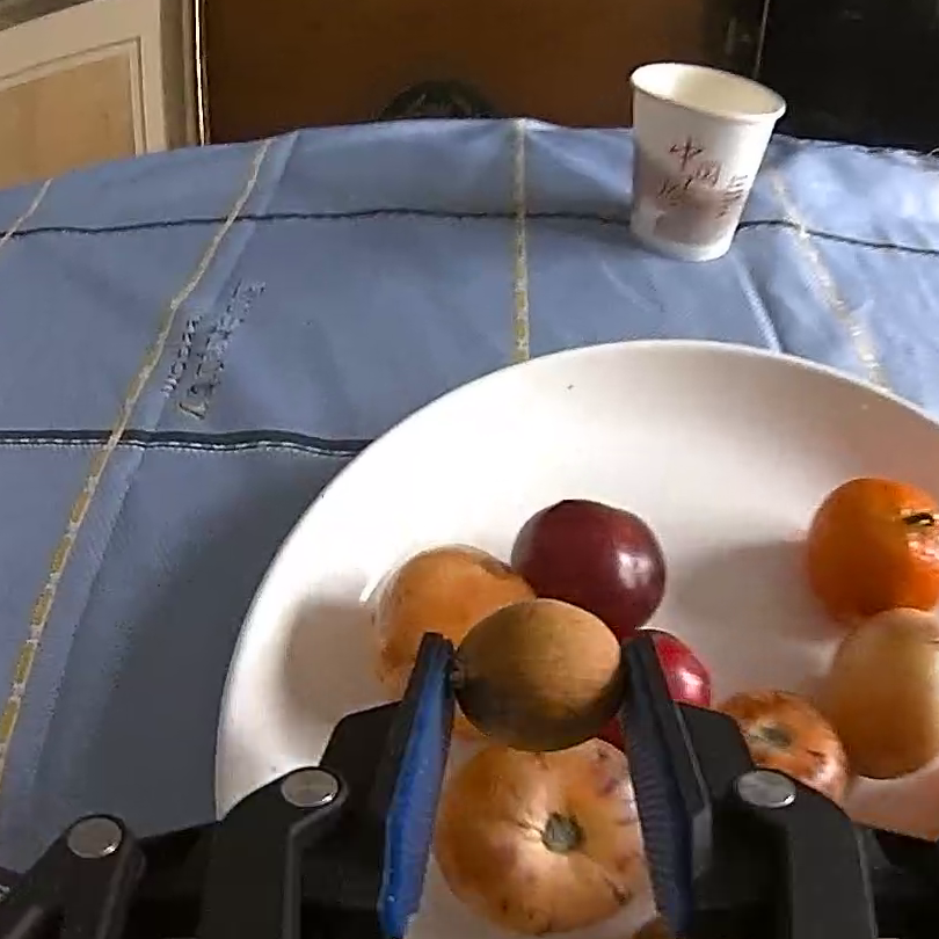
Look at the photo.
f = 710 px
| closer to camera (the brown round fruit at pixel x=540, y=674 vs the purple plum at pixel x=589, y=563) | the brown round fruit |
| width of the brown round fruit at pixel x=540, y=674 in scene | 0.03 metres |
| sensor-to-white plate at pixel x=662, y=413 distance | 0.23 metres |
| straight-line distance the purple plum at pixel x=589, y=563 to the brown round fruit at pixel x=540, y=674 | 0.06 metres |
